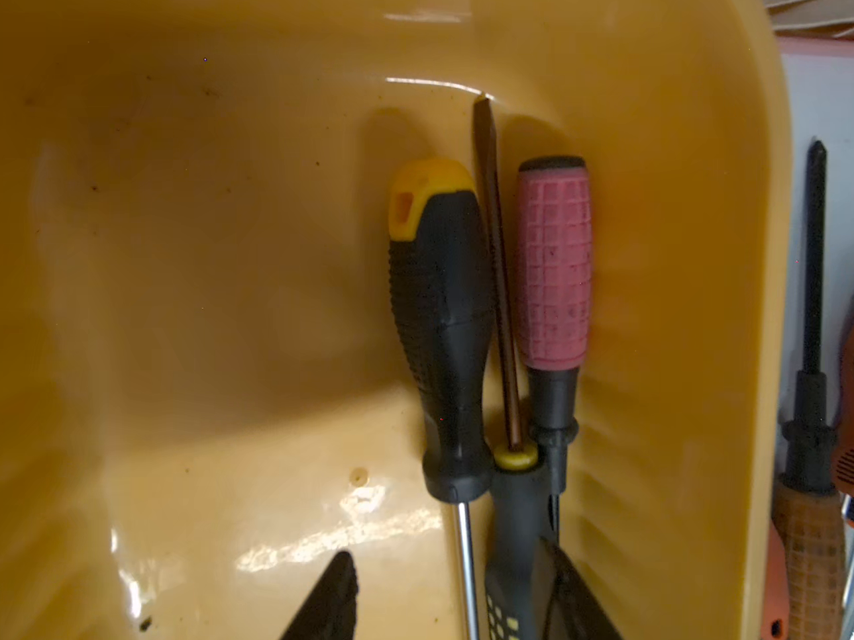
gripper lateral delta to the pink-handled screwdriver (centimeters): 2.9 right
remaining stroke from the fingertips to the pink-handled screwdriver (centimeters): 4.6
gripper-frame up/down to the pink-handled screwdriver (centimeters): 3.0 up
